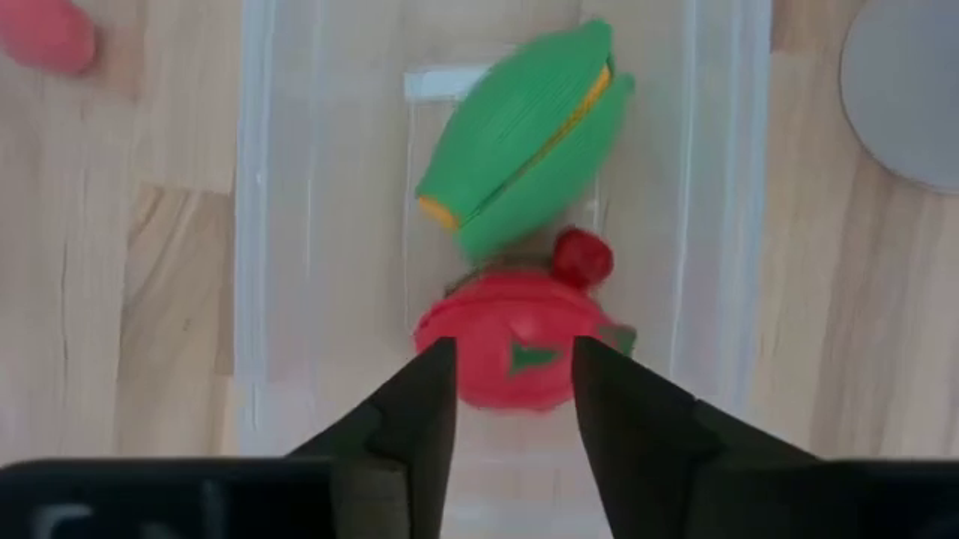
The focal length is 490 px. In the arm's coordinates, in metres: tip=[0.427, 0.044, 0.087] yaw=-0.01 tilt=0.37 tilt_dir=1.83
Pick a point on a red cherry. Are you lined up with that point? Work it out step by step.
Red cherry: pixel (580, 249)
Where the gripper would land: (526, 332)
Offset right in the picture: about 0.019 m
Offset up in the picture: about 0.027 m
Picture right, in the arm's axes = (cos(yaw), sin(yaw)) = (cos(-0.01), sin(-0.01)) = (1.000, -0.010)
Picture up, in the arm's axes = (-sin(yaw), cos(yaw)) = (0.010, 1.000)
Move = offset right * picture right + offset up * picture up = 0.019 * (1.000, -0.010) + 0.027 * (0.010, 1.000) = (0.019, 0.027) m
Target = tip + move = (0.427, 0.044) + (0.019, 0.027) = (0.446, 0.071) m
Distance to move = sqrt(0.019^2 + 0.027^2) = 0.033 m
Lined up (within 0.02 m)? 0.033 >= 0.02, so no
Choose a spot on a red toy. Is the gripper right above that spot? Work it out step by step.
Red toy: pixel (514, 315)
Where the gripper would land: (526, 332)
Offset right in the picture: about -0.004 m
Offset up in the picture: about 0.005 m
Picture right, in the arm's axes = (cos(yaw), sin(yaw)) = (cos(-0.01), sin(-0.01)) = (1.000, -0.010)
Picture up, in the arm's axes = (-sin(yaw), cos(yaw)) = (0.010, 1.000)
Move = offset right * picture right + offset up * picture up = -0.004 * (1.000, -0.010) + 0.005 * (0.010, 1.000) = (-0.004, 0.005) m
Target = tip + move = (0.427, 0.044) + (-0.004, 0.005) = (0.423, 0.049) m
Distance to move = sqrt((-0.004)^2 + 0.005^2) = 0.006 m
Lined up (within 0.02 m)? 0.006 < 0.02, so yes
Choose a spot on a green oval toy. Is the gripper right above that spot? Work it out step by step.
Green oval toy: pixel (525, 144)
Where the gripper would land: (526, 332)
Offset right in the picture: about -0.001 m
Offset up in the picture: about 0.058 m
Picture right, in the arm's axes = (cos(yaw), sin(yaw)) = (cos(-0.01), sin(-0.01)) = (1.000, -0.010)
Picture up, in the arm's axes = (-sin(yaw), cos(yaw)) = (0.010, 1.000)
Move = offset right * picture right + offset up * picture up = -0.001 * (1.000, -0.010) + 0.058 * (0.010, 1.000) = (0.000, 0.058) m
Target = tip + move = (0.427, 0.044) + (0.000, 0.058) = (0.427, 0.102) m
Distance to move = sqrt(0.000^2 + 0.058^2) = 0.058 m
Lined up (within 0.02 m)? 0.058 >= 0.02, so no
